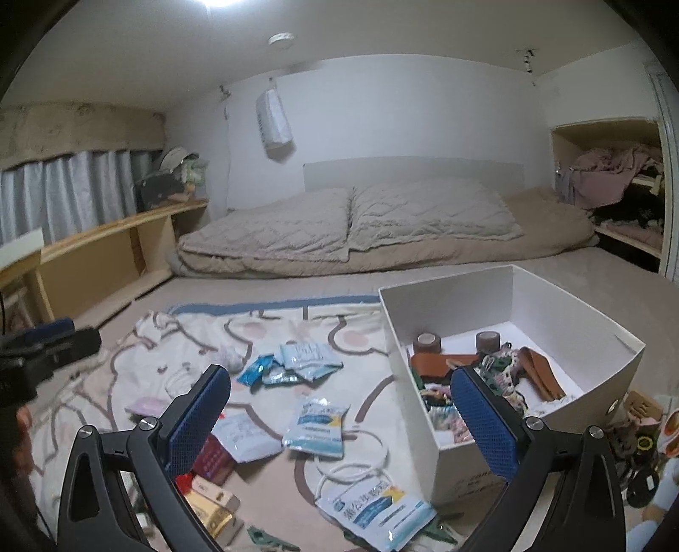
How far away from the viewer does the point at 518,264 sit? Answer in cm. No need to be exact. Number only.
76
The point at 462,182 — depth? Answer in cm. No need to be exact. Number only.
100
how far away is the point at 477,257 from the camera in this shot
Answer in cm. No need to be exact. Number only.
83
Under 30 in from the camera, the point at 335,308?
Yes
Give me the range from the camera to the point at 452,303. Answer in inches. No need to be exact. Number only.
17
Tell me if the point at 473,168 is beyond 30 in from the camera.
Yes
